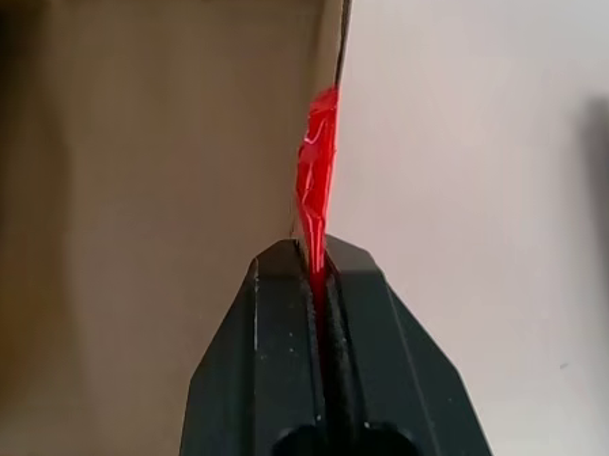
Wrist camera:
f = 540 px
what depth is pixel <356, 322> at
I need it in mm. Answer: 67 millimetres from the camera.
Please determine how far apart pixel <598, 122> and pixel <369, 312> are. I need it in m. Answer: About 0.162 metres.
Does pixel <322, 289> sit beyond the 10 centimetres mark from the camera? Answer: No
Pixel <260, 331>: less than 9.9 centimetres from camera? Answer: Yes
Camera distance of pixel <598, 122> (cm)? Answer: 19.1 centimetres, roughly.
